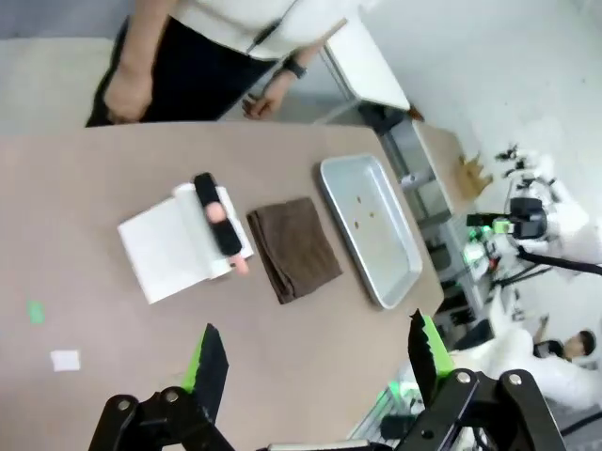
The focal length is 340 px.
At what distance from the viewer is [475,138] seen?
11.407ft

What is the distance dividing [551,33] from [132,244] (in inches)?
163.02

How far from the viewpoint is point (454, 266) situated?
203.0cm

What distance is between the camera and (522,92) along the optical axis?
291.5 cm

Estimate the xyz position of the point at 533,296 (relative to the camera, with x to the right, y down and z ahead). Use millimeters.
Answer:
(2630, 620, 3322)

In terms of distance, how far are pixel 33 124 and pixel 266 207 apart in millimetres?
1227

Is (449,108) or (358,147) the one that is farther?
(449,108)

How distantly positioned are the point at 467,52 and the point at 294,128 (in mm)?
3579

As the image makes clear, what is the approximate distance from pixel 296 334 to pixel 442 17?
342.1 cm

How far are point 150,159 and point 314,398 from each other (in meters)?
0.452

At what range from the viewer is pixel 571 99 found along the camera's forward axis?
256.7cm

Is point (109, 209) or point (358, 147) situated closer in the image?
point (109, 209)

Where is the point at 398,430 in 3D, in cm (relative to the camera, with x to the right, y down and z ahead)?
(25.0, 51.8, 81.8)

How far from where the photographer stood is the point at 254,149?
1.999 feet

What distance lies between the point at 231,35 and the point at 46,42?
1.437 metres

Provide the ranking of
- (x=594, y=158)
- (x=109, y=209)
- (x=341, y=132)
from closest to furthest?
1. (x=109, y=209)
2. (x=341, y=132)
3. (x=594, y=158)

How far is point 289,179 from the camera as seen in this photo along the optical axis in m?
0.656

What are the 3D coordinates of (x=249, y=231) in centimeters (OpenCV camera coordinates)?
(-9.3, -1.9, 53.9)

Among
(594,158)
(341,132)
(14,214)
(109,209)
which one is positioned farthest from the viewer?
(594,158)

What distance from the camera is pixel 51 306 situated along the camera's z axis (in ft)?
0.938

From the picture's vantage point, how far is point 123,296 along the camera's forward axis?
1.166 ft

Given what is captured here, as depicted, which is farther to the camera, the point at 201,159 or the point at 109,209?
the point at 201,159

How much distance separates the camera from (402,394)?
0.929 metres
